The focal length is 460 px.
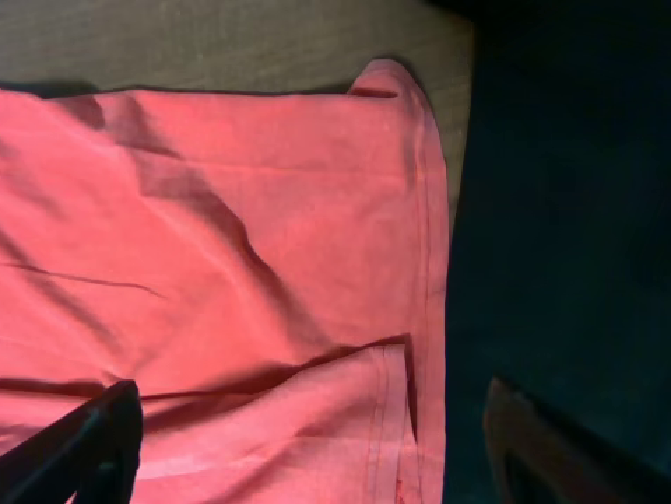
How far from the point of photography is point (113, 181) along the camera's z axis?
11.74 inches

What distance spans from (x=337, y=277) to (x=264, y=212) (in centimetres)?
6.2

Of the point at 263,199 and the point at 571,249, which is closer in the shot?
the point at 571,249

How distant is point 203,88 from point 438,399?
24.2cm

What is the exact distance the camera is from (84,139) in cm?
29.9

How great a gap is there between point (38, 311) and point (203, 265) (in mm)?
132

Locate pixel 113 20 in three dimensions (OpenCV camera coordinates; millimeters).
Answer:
(-148, -154, 292)

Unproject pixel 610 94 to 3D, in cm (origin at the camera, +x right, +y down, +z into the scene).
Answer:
(14.7, -8.5, 25.0)

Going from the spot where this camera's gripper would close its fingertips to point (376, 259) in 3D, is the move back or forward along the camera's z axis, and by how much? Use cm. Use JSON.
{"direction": "forward", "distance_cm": 18.4}

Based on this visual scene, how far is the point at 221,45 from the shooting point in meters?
0.283

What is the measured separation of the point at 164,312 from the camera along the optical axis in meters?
0.299

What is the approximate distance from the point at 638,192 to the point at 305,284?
19.2 cm

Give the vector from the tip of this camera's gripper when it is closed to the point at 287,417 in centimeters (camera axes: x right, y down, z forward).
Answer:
(-2.6, 7.2, 19.6)

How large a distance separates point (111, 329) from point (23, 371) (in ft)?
0.266

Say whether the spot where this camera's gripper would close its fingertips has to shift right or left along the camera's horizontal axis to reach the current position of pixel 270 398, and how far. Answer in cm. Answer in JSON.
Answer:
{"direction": "left", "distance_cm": 3.7}

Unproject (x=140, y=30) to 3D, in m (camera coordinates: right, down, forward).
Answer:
(-0.129, -0.146, 0.289)

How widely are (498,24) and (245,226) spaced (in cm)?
18.8

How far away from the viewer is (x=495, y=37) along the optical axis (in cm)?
25.8

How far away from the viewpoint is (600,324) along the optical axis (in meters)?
0.259

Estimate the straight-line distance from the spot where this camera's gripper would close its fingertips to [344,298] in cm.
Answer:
18.8

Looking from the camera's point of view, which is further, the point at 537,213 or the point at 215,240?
the point at 215,240

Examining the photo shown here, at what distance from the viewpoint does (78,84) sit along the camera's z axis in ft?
0.976

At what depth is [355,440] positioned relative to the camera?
0.933 feet

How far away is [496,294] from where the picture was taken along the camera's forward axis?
0.266 m
